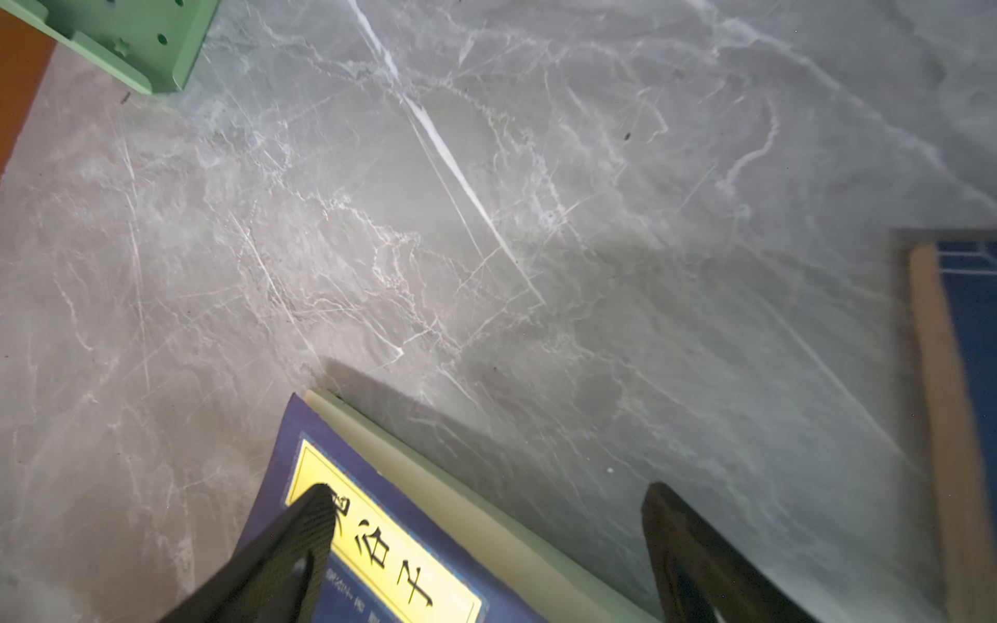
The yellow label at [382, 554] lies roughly 6.1 cm from the fingertips.
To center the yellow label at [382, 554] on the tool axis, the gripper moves 3.7 cm to the left and 4.6 cm down.
